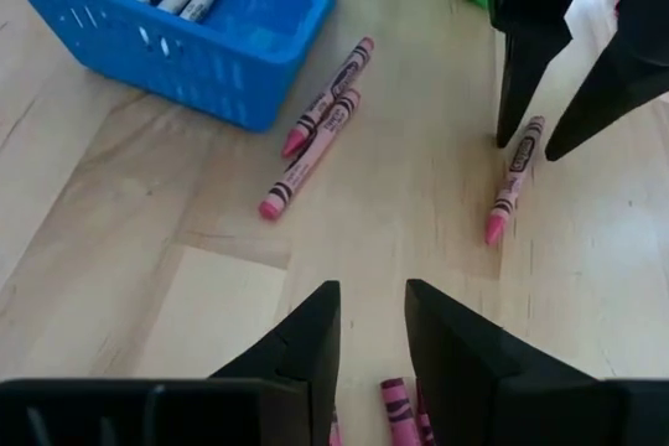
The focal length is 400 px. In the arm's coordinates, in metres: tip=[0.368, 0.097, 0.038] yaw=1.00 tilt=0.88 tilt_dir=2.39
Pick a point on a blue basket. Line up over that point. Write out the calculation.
Blue basket: pixel (219, 63)
Where the gripper would land: (339, 336)
Offset right in the image: about -0.055 m
Offset up in the image: about 0.087 m
Image right, in the arm's axes = (cos(yaw), sin(yaw)) = (cos(1.00), sin(1.00)) = (0.540, 0.841)
Image up, in the arm's axes = (-sin(yaw), cos(yaw)) = (-0.841, 0.540)
Move = offset right * image right + offset up * image up = -0.055 * (0.540, 0.841) + 0.087 * (-0.841, 0.540) = (-0.103, 0.001) m
Target = tip + move = (0.368, 0.097) + (-0.103, 0.001) = (0.265, 0.098) m
Length of the move = sqrt((-0.103)^2 + 0.001^2) = 0.103 m
Already lined up (within 0.02 m)? 0.103 >= 0.02, so no
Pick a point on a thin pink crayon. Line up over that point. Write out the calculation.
Thin pink crayon: pixel (285, 187)
Where the gripper would land: (339, 336)
Offset right in the image: about -0.026 m
Offset up in the image: about 0.058 m
Image right, in the arm's axes = (cos(yaw), sin(yaw)) = (cos(1.00), sin(1.00)) = (0.540, 0.841)
Image up, in the arm's axes = (-sin(yaw), cos(yaw)) = (-0.841, 0.540)
Move = offset right * image right + offset up * image up = -0.026 * (0.540, 0.841) + 0.058 * (-0.841, 0.540) = (-0.063, 0.009) m
Target = tip + move = (0.368, 0.097) + (-0.063, 0.009) = (0.305, 0.106) m
Length of the move = sqrt((-0.063)^2 + 0.009^2) = 0.064 m
Already lined up (within 0.02 m)? 0.064 >= 0.02, so no
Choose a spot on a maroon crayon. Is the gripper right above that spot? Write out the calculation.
Maroon crayon: pixel (393, 385)
Where the gripper would land: (339, 336)
Offset right in the image: about 0.019 m
Offset up in the image: about -0.018 m
Image right, in the arm's axes = (cos(yaw), sin(yaw)) = (cos(1.00), sin(1.00)) = (0.540, 0.841)
Image up, in the arm's axes = (-sin(yaw), cos(yaw)) = (-0.841, 0.540)
Move = offset right * image right + offset up * image up = 0.019 * (0.540, 0.841) + (-0.018) * (-0.841, 0.540) = (0.025, 0.006) m
Target = tip + move = (0.368, 0.097) + (0.025, 0.006) = (0.393, 0.103) m
Length of the move = sqrt(0.025^2 + 0.006^2) = 0.026 m
Lined up (within 0.02 m)? 0.026 >= 0.02, so no
